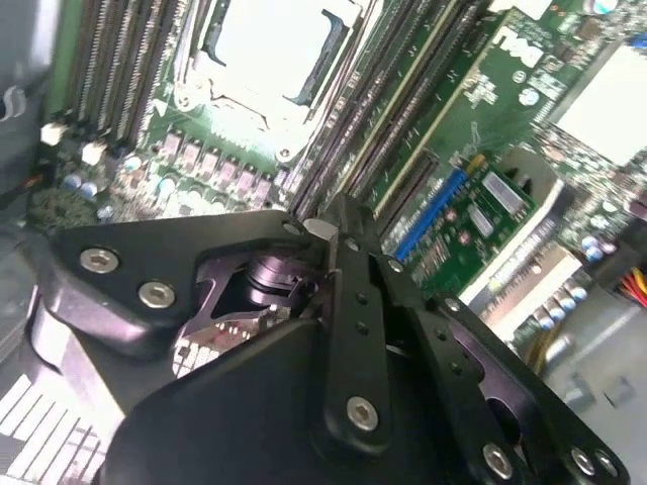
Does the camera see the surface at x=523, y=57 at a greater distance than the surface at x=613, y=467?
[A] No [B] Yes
B
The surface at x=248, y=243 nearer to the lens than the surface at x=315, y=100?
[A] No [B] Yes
B
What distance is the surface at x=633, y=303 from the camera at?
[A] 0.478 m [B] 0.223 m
B
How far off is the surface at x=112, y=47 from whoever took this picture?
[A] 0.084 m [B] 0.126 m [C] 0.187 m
C
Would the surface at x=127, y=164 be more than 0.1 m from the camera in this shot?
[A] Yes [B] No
A
